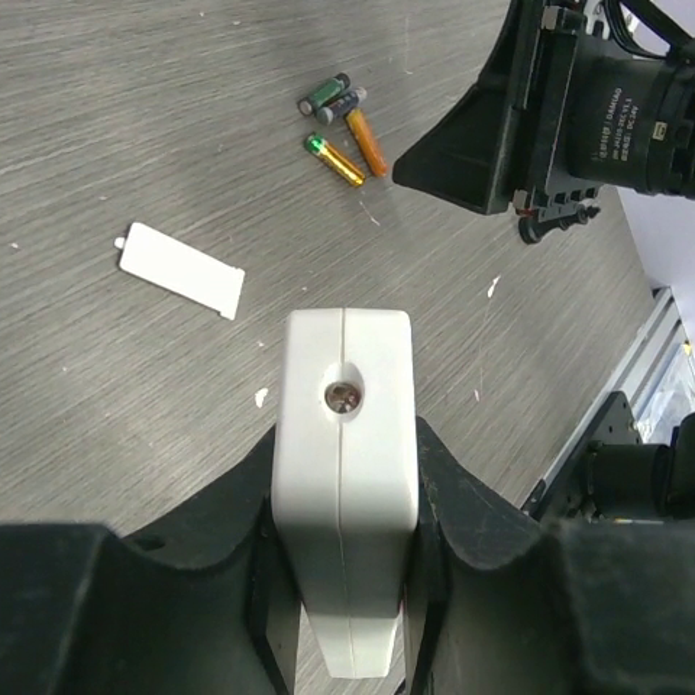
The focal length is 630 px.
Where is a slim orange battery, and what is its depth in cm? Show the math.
Pixel: (358, 123)
Endpoints: (351, 110), (383, 174)
Size in the image = √((383 - 351)² + (174 - 110)²) = 72 px
Actual size ≈ 4.4 cm
Depth = focal length · actual size / size in the image = 630 · 4.4 / 72 = 38.5 cm
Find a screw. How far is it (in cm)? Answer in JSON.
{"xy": [340, 391], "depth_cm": 9.2}
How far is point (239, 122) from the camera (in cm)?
33.5
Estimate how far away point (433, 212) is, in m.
0.441
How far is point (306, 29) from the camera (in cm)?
37.7
